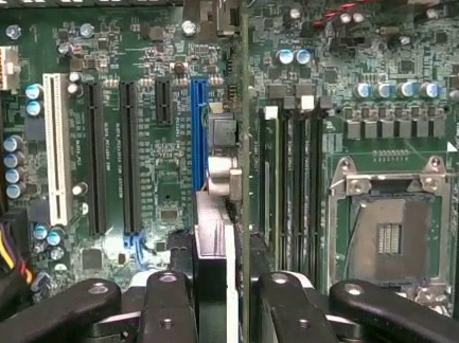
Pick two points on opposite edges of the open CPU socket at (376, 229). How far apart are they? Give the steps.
Actual span ≈ 7.6 cm
Opposite edges: (329, 229), (449, 229)
Span in the image = 449 - 329 = 120 px
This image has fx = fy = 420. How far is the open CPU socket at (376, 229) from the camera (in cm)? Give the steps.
Depth = focal length × actual span / span in the image = 420 × 7.6 / 120 = 26.6 cm
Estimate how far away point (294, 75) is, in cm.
24.5
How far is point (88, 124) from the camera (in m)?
0.24
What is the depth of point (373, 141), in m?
0.25
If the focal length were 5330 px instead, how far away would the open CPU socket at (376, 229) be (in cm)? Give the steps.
Depth = focal length × actual span / span in the image = 5330 × 7.6 / 120 = 337.6 cm
